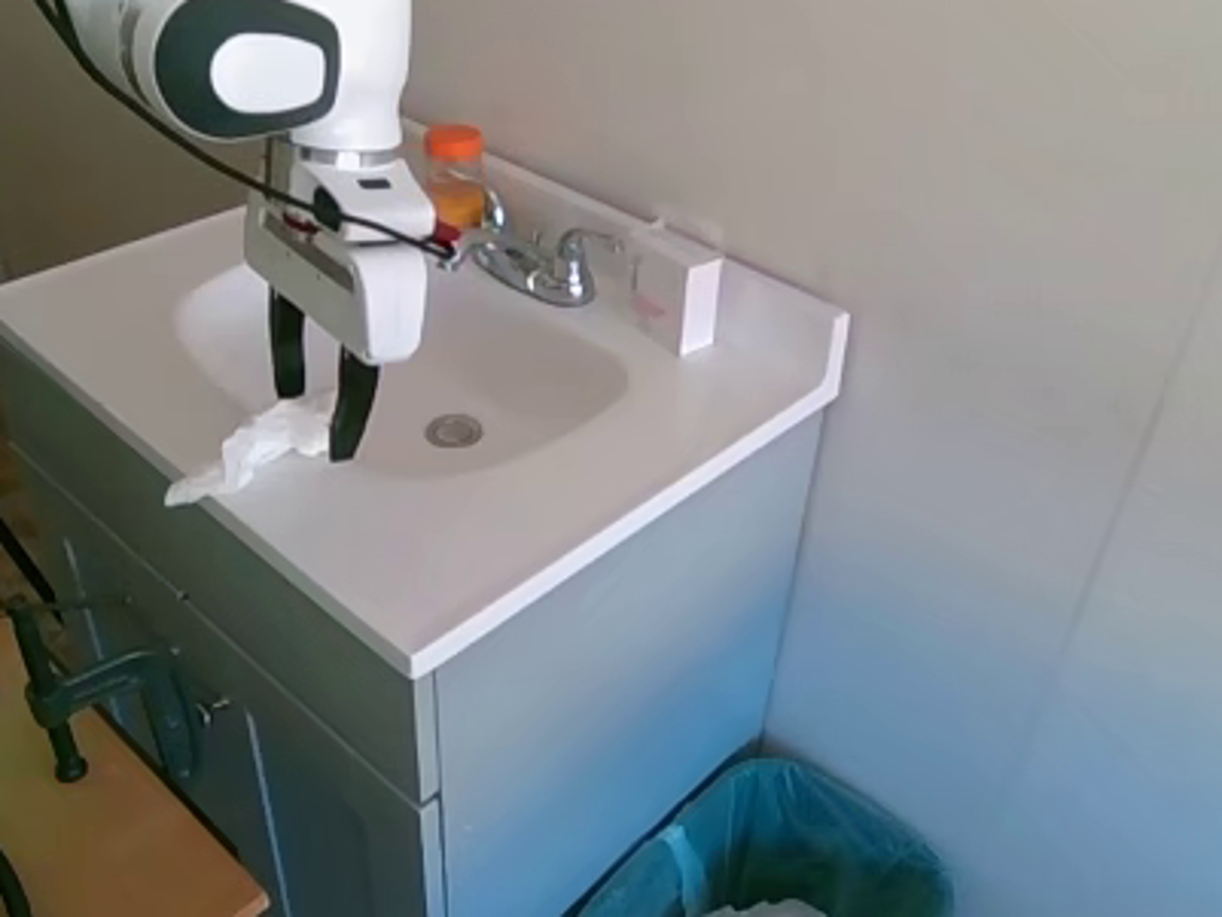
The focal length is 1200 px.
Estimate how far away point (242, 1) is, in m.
0.67
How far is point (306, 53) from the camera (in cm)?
69.4
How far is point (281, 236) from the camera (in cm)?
84.5
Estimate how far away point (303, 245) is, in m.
0.82
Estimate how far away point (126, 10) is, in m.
0.69
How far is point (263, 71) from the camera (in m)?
0.68
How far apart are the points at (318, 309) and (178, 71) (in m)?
0.19
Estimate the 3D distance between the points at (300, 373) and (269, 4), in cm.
30.4
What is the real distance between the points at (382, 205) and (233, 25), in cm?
13.7
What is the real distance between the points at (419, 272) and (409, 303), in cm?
2.0
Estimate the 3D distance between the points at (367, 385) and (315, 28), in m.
0.24
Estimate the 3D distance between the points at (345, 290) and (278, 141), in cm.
10.3
